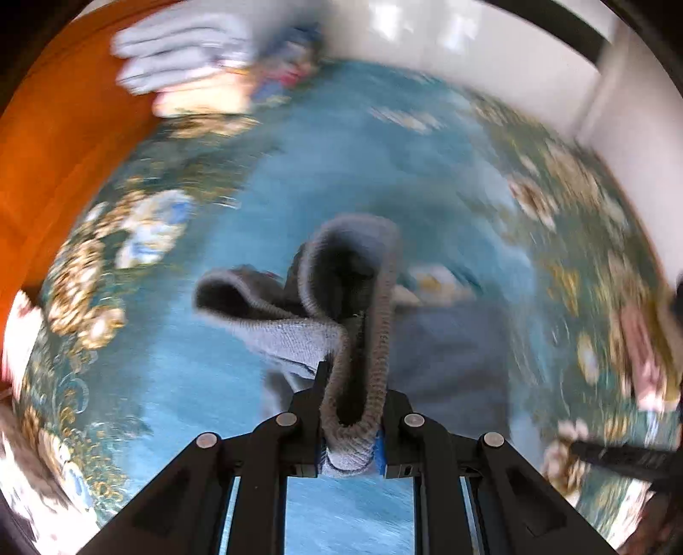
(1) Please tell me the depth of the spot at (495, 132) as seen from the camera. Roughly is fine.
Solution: 67 centimetres
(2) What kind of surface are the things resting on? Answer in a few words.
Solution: A blue-green floral fabric surface
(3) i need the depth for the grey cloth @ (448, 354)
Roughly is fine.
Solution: 34 centimetres
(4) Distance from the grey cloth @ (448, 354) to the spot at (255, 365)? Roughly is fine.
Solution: 26 centimetres
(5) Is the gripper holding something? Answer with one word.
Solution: Yes
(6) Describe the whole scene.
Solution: A black gripper holds a bunched-up grey knitted fabric item above a blue-green surface with a floral pattern. A flat, dark grey piece of fabric lies beneath it, and a stack of folded fabrics sits at the top left near an orange-brown panel. Part of another black device and some pinkish fabric can be seen at the right edge.
